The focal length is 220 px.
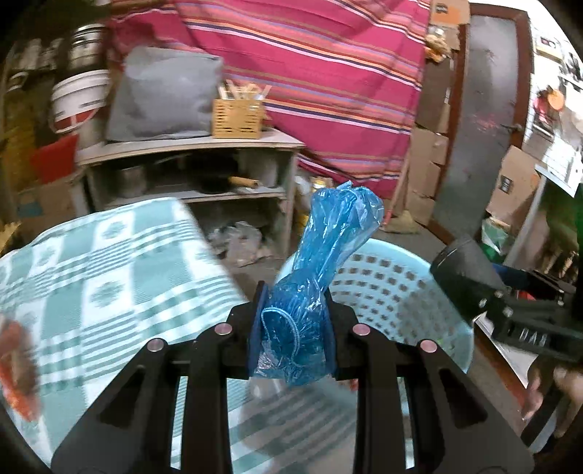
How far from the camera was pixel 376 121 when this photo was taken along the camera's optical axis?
1.15 metres

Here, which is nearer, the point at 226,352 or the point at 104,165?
the point at 226,352

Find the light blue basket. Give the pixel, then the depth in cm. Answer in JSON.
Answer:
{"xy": [401, 277], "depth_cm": 32.0}

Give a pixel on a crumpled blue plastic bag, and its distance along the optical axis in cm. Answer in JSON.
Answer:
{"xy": [321, 263], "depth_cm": 10.9}

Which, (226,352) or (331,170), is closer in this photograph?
(226,352)

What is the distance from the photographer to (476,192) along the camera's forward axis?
1.11 metres

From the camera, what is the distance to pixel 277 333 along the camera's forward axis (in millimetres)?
92

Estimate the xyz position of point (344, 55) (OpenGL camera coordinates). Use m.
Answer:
(0.273, 0.912, -0.881)

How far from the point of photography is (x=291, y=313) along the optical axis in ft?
0.31

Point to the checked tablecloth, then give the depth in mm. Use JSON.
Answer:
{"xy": [109, 270], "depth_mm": 229}

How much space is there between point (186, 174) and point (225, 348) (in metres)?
0.93

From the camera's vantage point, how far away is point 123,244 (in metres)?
0.28

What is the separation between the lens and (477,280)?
125 millimetres

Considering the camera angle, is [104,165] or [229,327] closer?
[229,327]

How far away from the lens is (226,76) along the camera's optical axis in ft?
2.37

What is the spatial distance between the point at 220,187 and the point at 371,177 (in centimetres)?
101.2

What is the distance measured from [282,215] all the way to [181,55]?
725mm

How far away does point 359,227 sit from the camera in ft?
0.37

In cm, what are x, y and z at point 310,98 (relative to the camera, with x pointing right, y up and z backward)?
(9.1, 64.5, -95.3)

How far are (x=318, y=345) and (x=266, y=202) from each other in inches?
37.35
